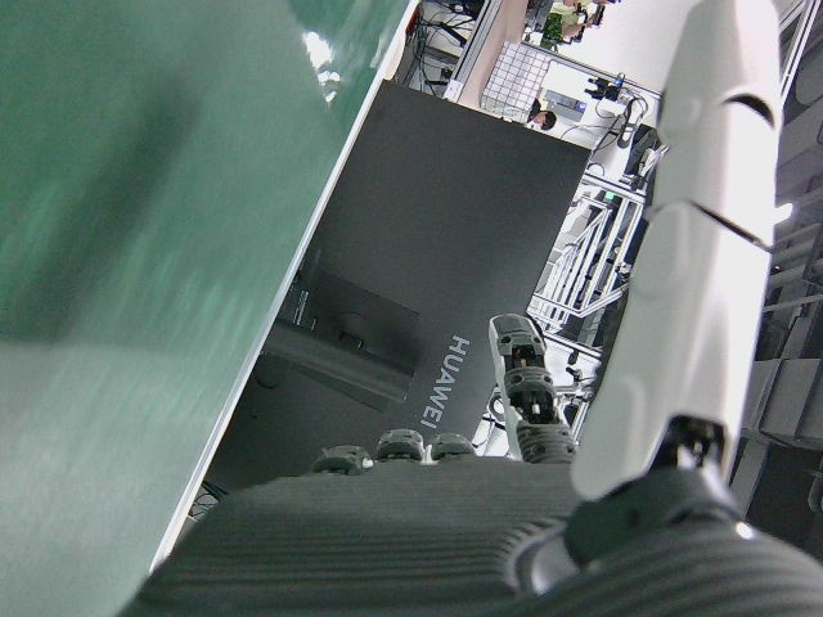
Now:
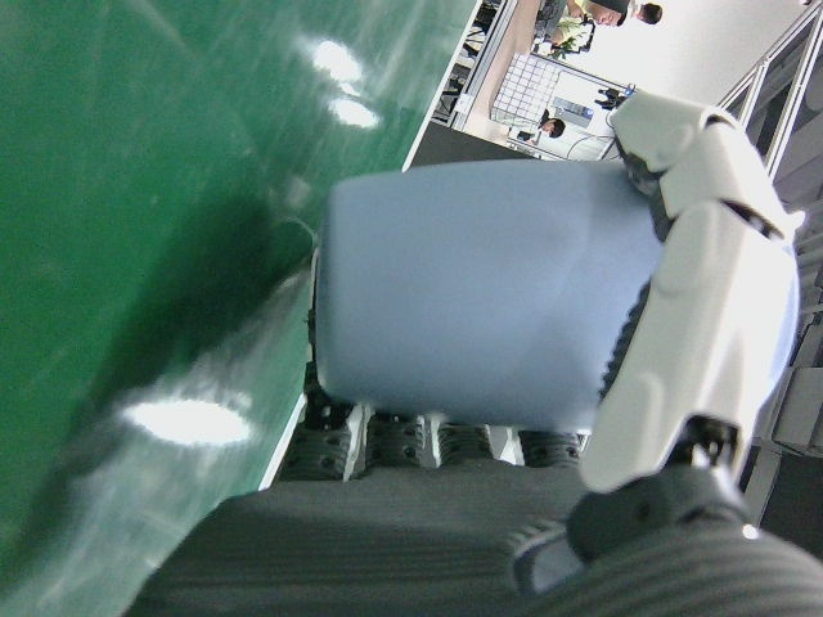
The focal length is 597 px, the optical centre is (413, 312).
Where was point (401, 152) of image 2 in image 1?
[358, 86]
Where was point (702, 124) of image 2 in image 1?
moved
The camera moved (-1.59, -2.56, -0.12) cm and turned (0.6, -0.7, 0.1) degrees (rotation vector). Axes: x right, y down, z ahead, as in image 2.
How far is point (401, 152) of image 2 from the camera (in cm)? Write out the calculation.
Match in image 1: (358, 86)
Lens distortion: small
With the camera's turn undone = (358, 86) rotated by (-0.6, 0.7, -0.1) degrees = (365, 93)
Shift in y = 93 − 152 = -59 px
Pixels from centre = 93 − 312 = -219 px
Depth = (focal length × move down − pixels from centre × move ahead) ÷ shift = (597 × (-2.56) − (-219) × (-0.12)) ÷ (-59) = (-1528.32 − 26.28) ÷ (-59) = -1554.6 ÷ (-59) = 26.3 cm
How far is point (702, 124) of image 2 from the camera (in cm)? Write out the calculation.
Match in image 1: it moved, so can't triangulate
Depth by eye ≈ 9.9 cm
